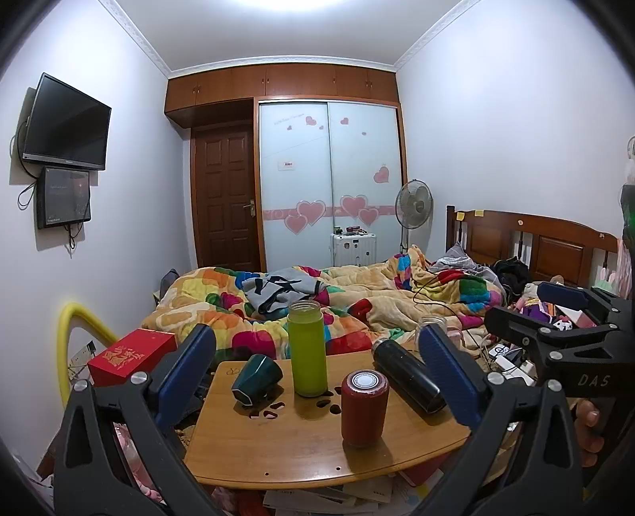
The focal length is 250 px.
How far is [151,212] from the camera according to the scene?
1867mm

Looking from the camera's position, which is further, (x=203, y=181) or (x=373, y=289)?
(x=203, y=181)

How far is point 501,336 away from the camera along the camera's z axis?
0.179 m

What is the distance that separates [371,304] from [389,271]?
462 mm

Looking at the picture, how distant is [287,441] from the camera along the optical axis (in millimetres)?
301

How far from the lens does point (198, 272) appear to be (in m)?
1.210

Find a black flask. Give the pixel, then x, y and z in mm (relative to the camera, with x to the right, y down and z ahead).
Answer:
[410,375], at (165, 210, 378)

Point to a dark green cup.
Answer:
(255, 379)

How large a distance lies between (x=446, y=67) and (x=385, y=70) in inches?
41.19

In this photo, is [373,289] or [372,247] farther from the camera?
[372,247]

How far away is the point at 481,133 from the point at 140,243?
2.744 m

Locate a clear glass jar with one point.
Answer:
[433, 321]

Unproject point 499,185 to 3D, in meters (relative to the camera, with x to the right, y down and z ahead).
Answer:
(1.163, -0.460, 1.193)

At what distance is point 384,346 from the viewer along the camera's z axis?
477mm

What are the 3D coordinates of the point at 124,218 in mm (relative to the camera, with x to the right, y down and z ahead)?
(-1467, -296, 1412)

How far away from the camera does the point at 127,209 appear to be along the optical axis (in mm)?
1453

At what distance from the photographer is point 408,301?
93.4cm

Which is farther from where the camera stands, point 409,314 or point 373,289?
point 373,289

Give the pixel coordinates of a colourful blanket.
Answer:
(357, 294)

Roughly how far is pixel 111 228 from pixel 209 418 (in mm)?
1620

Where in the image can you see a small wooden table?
[286, 448]

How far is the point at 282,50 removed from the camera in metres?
1.809

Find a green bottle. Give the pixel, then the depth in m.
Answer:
(307, 350), 0.392 m
